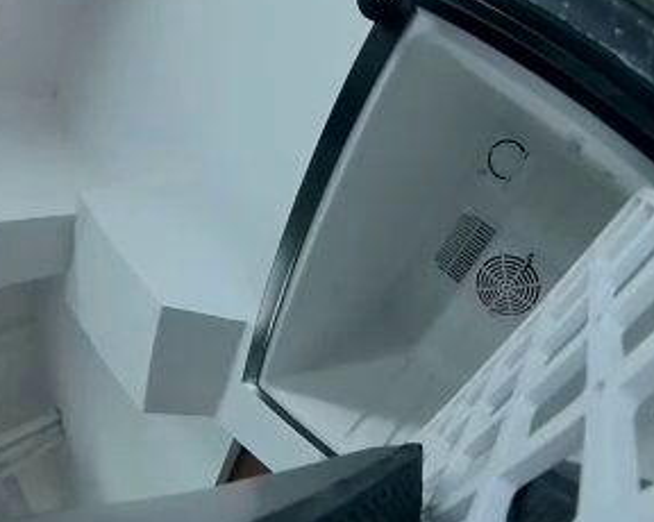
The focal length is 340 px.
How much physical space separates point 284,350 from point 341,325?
91 millimetres

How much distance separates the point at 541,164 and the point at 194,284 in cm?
80.2

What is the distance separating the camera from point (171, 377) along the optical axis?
897mm

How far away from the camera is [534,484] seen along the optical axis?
2.69 inches

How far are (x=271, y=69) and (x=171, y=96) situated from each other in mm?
390

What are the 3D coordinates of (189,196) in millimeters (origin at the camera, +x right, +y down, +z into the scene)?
(-385, -178, 995)

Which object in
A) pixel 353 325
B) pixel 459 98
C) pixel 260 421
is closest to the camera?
pixel 459 98

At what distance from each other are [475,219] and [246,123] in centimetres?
67.7

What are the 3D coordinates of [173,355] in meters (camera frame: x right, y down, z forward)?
(-0.386, 0.221, 0.860)

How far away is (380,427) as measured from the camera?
36.1 cm

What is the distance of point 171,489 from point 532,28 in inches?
75.93

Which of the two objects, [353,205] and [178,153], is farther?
[178,153]

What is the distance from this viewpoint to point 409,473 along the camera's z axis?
0.298 feet

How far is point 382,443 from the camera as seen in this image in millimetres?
345

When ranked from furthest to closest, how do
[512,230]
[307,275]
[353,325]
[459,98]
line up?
1. [353,325]
2. [512,230]
3. [307,275]
4. [459,98]

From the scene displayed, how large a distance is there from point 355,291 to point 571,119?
27.9cm

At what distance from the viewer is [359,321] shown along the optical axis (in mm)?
452

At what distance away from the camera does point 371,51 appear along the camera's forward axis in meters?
0.190

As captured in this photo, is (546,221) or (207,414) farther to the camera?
(207,414)

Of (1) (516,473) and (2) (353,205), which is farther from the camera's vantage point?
(2) (353,205)

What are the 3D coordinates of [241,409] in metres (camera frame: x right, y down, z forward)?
(-0.250, 0.398, 0.937)

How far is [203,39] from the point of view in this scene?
36.59 inches

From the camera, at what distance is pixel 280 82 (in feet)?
2.609
